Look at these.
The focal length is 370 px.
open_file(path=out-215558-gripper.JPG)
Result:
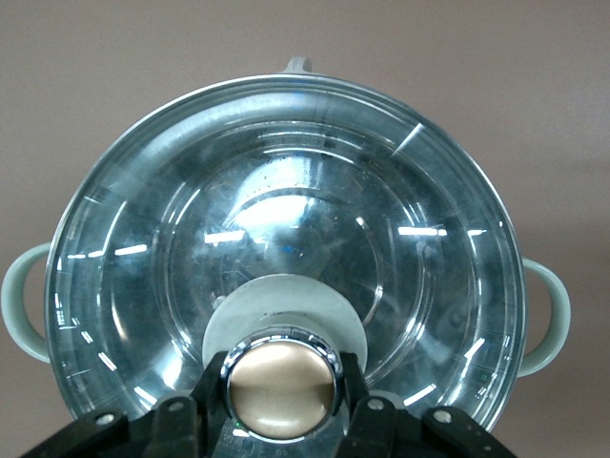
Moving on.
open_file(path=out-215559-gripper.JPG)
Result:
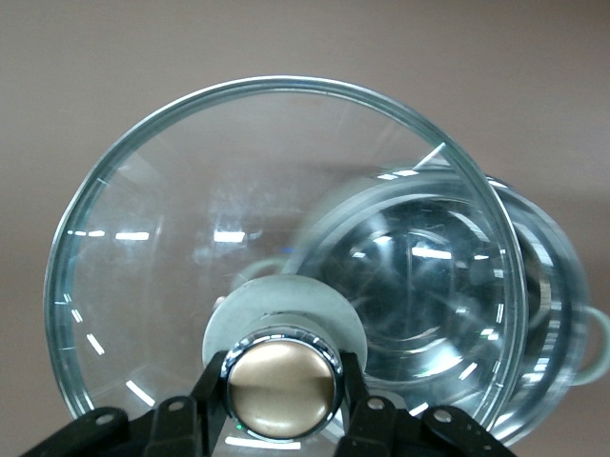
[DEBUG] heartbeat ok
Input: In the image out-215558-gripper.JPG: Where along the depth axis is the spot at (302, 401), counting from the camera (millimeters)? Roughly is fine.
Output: 130 mm
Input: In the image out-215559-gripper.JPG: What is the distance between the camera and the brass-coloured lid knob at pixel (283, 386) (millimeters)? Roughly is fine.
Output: 128 mm
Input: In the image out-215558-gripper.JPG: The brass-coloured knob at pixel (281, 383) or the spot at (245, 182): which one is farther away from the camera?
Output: The spot at (245, 182)
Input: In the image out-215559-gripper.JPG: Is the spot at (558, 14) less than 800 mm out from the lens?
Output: Yes
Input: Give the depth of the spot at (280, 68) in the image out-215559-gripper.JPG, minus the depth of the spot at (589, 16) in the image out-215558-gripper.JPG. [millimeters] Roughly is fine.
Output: 81 mm
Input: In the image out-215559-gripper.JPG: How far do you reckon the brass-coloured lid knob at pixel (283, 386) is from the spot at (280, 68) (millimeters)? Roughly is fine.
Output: 335 mm
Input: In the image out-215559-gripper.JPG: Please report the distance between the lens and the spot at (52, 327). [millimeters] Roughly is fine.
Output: 180 mm
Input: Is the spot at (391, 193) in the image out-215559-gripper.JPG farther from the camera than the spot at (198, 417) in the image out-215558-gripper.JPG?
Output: Yes
